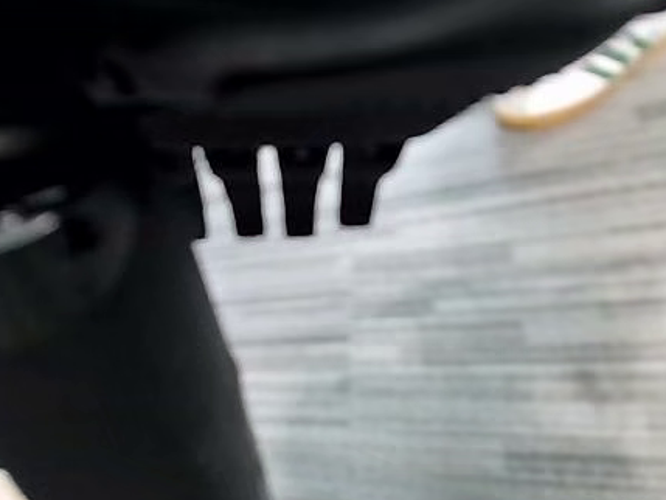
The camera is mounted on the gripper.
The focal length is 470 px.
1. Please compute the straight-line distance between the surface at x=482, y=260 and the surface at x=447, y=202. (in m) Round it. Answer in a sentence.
The straight-line distance between the surface at x=482, y=260 and the surface at x=447, y=202 is 0.10 m.
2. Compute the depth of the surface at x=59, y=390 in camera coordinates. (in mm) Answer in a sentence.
Looking through the camera, the surface at x=59, y=390 is about 69 mm away.
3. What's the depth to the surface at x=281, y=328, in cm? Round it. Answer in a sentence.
From the lens, the surface at x=281, y=328 is about 72 cm away.
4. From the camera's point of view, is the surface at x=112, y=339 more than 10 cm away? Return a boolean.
False
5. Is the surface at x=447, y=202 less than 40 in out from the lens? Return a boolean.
True
